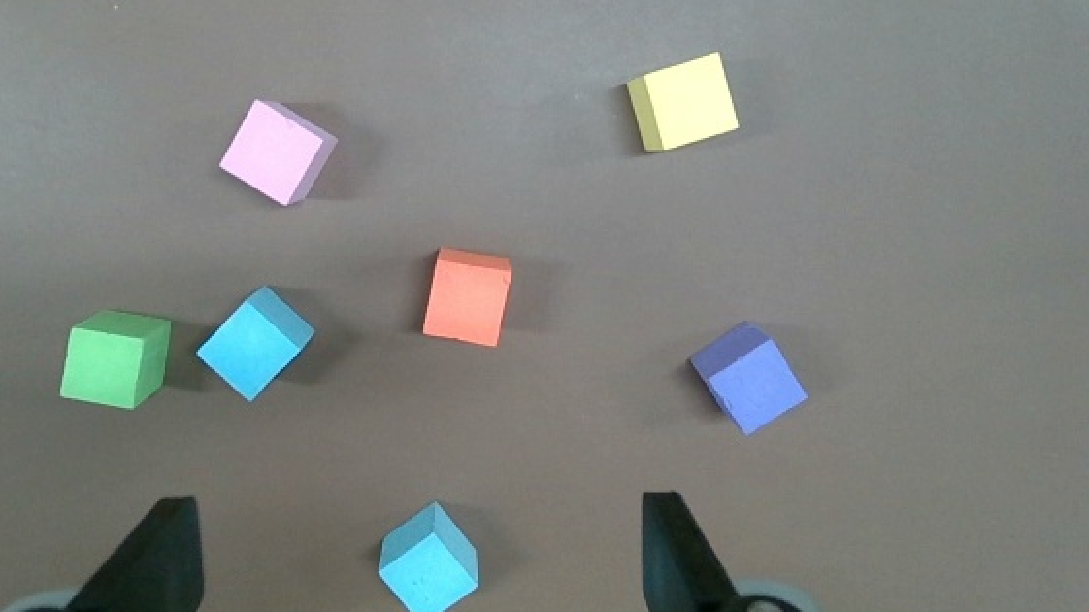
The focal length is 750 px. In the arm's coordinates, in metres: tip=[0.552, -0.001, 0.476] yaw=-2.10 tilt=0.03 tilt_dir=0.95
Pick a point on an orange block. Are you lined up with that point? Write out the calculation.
Orange block: pixel (470, 280)
Spot straight below the gripper: (470, 236)
Offset right in the picture ≈ 0.002 m
Offset up in the picture ≈ -0.027 m
Picture right, in the arm's axes = (cos(yaw), sin(yaw)) = (cos(-2.10), sin(-2.10)) = (-0.505, -0.863)
Picture up, in the arm's axes = (-sin(yaw), cos(yaw)) = (0.863, -0.505)
Move = offset right × picture right + offset up × picture up = 0.002 × (-0.505, -0.863) + (-0.027) × (0.863, -0.505) = (-0.024, 0.012) m
New position = tip + move = (0.552, -0.001) + (-0.024, 0.012) = (0.528, 0.011) m
Distance to move = √((-0.024)² + 0.012²) = 0.027 m
Lined up (within 0.02 m)? 0.027 ≥ 0.02, so no
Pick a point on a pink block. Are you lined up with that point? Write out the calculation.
Pink block: pixel (280, 150)
Spot straight below the gripper: (470, 236)
Offset right in the picture ≈ -0.142 m
Offset up in the picture ≈ 0.076 m
Picture right, in the arm's axes = (cos(yaw), sin(yaw)) = (cos(-2.10), sin(-2.10)) = (-0.505, -0.863)
Picture up, in the arm's axes = (-sin(yaw), cos(yaw)) = (0.863, -0.505)
Move = offset right × picture right + offset up × picture up = -0.142 × (-0.505, -0.863) + 0.076 × (0.863, -0.505) = (0.137, 0.084) m
New position = tip + move = (0.552, -0.001) + (0.137, 0.084) = (0.689, 0.083) m
Distance to move = √(0.137² + 0.084²) = 0.161 m
Lined up (within 0.02 m)? 0.161 ≥ 0.02, so no
